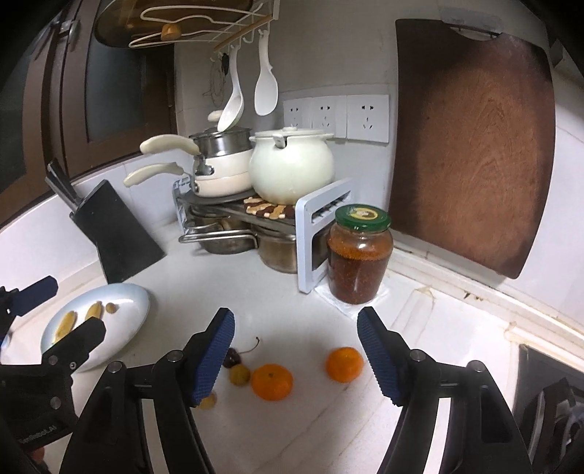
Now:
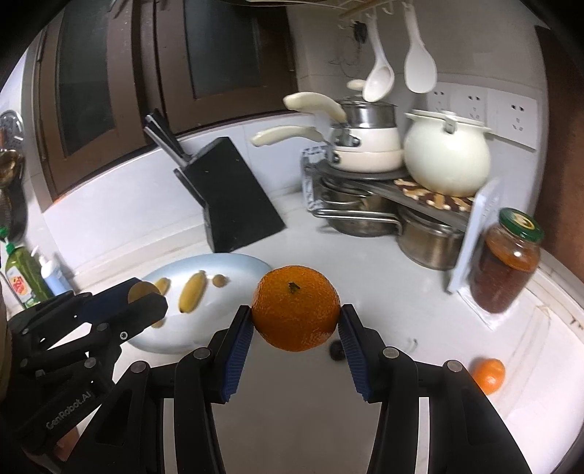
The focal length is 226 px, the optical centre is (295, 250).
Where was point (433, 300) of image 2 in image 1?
[290, 302]
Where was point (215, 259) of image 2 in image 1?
[108, 289]
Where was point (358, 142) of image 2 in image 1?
[212, 170]
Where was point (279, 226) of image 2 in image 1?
[160, 255]
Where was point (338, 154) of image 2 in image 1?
[197, 184]
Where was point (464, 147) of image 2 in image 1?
[299, 158]
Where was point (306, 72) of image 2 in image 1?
[182, 107]
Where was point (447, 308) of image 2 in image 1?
[305, 307]
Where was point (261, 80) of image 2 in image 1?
[143, 118]
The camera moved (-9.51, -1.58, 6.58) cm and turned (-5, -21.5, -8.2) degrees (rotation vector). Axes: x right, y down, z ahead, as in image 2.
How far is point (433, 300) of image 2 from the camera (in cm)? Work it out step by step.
Same point in image 1: (290, 302)
Lens distortion: too large to triangulate
Depth by eye ≈ 29.5 cm
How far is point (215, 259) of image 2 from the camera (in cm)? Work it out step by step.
Same point in image 1: (108, 289)
Lens distortion: too large to triangulate
Depth by eye ≈ 42.0 cm
